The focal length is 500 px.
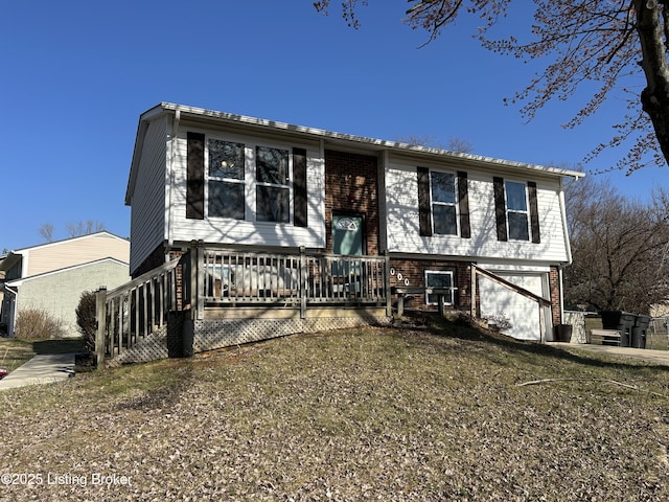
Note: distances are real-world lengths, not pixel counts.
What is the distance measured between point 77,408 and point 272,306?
3776 millimetres

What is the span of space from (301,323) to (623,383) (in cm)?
523

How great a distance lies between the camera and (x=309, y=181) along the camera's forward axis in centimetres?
1219

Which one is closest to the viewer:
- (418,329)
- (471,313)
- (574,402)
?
(574,402)

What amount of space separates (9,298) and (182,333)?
25039mm

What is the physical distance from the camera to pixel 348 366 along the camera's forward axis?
279 inches

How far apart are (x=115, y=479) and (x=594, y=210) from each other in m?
32.4

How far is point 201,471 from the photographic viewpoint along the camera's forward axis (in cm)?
405

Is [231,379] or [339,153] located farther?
[339,153]

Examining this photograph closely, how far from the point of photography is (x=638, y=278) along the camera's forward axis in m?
25.1

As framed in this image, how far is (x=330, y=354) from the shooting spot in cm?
766

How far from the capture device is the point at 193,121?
1096cm

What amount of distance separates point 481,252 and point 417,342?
6.57m

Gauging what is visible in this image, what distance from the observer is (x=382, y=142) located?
12938 millimetres

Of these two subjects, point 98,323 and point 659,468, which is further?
point 98,323

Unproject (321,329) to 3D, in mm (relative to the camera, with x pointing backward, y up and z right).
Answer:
(-9336, -1471, -244)

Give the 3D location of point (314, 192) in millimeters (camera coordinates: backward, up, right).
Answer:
(-12172, 1410, -495)

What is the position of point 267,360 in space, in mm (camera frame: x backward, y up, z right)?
(-7285, -1589, -981)

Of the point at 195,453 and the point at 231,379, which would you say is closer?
the point at 195,453

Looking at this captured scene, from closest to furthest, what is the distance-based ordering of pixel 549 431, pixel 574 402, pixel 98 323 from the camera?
pixel 549 431, pixel 574 402, pixel 98 323

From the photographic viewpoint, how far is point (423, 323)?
1030 cm

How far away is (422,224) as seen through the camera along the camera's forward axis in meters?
13.6

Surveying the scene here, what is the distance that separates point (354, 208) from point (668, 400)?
8.10 m
